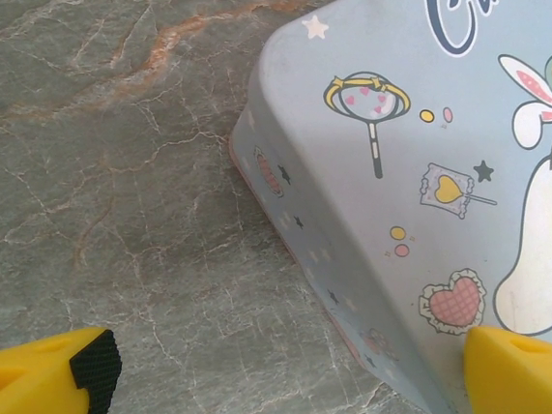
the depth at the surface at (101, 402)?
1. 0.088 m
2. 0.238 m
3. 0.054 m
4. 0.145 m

1

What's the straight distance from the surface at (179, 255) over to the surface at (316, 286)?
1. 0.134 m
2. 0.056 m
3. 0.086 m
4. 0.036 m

2

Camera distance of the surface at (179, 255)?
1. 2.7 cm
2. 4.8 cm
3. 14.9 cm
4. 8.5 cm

3

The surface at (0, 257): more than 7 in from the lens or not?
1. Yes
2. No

2

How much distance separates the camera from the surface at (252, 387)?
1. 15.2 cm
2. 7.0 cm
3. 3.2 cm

1

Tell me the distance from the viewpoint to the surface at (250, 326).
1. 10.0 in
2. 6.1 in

2

